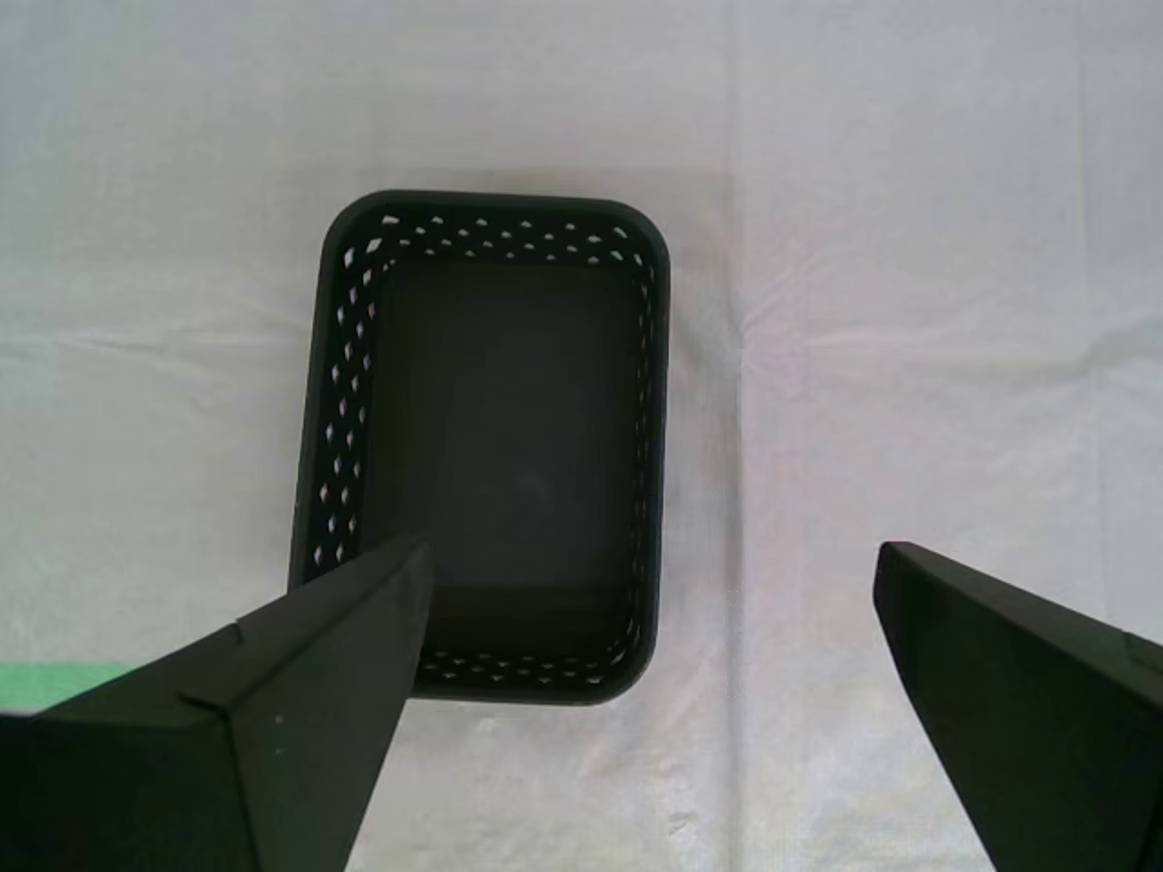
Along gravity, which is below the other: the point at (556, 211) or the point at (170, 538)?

The point at (170, 538)

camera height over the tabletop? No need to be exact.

32 centimetres

